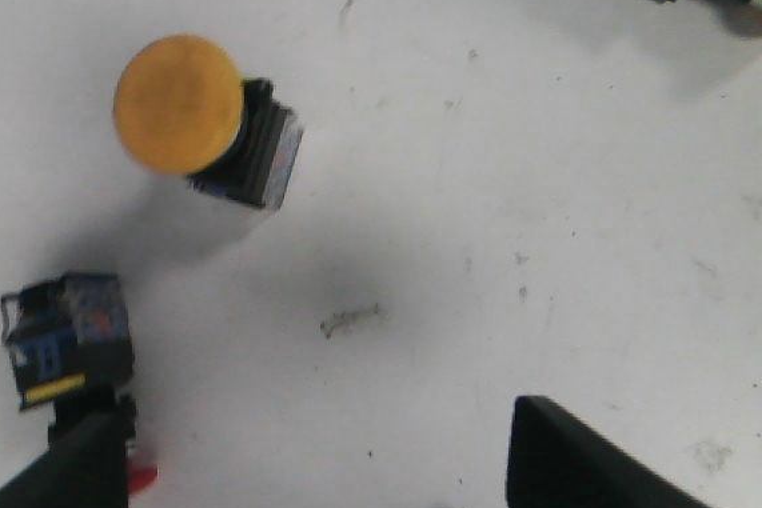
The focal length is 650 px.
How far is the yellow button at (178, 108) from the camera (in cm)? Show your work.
Physical size ≈ 3.9 cm
Edges: (178, 35), (178, 174)
Size in the image = 174 − 35 = 139 px
Depth = focal length × physical size / size in the image = 650 × 3.9 / 139 = 18.2 cm
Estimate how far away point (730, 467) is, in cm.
21.1
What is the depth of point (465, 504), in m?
0.226
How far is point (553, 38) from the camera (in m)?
0.233
